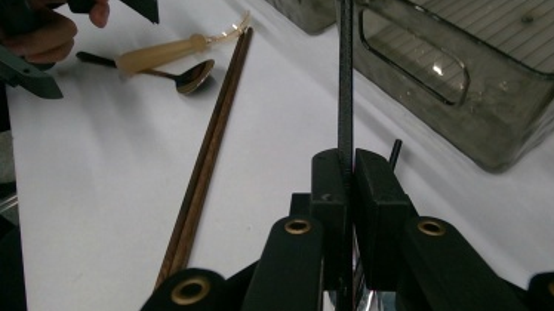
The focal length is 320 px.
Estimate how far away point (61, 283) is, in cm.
19.4
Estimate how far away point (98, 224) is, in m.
0.214
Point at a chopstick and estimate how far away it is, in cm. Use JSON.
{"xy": [184, 230], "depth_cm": 19.4}
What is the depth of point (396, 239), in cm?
7.1
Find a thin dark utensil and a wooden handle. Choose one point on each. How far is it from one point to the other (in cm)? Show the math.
Thin dark utensil: pixel (193, 77), depth ≈ 26.5 cm
Wooden handle: pixel (153, 57), depth ≈ 28.9 cm
Offset across the image ≈ 5.2 cm
Depth offset = 28.9 - 26.5 = 2.4 cm
Total distance = sqrt(offset across the image^2 + depth offset^2) = sqrt(5.2^2 + 2.4^2) = 5.7 cm
